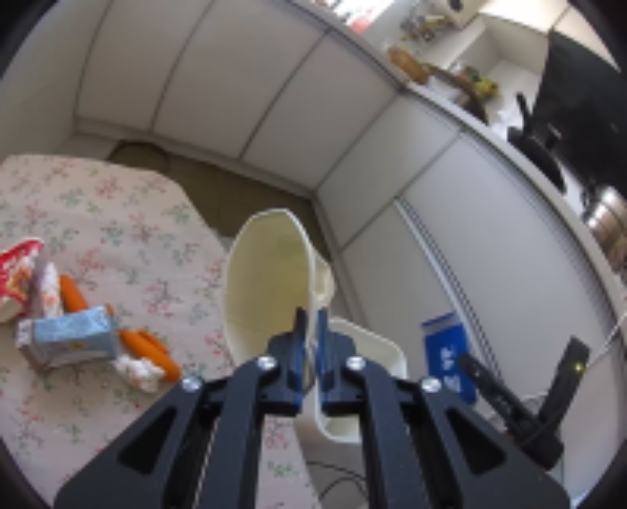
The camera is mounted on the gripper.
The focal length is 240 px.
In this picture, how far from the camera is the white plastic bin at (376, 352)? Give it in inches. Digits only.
18.8
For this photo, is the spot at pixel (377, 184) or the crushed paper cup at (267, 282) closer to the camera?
crushed paper cup at (267, 282)
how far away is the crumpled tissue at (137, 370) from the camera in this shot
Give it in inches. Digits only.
6.5
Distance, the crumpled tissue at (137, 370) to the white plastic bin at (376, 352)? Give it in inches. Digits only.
17.6
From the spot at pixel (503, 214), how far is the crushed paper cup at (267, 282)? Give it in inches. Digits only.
23.3
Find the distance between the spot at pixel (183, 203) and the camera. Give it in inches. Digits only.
14.5
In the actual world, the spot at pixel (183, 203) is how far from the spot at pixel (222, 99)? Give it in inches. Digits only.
22.1
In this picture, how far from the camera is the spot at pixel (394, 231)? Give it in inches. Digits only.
28.7
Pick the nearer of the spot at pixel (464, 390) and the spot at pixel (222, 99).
spot at pixel (464, 390)
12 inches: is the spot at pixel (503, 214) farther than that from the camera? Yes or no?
Yes.
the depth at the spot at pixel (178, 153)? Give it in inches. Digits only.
31.6
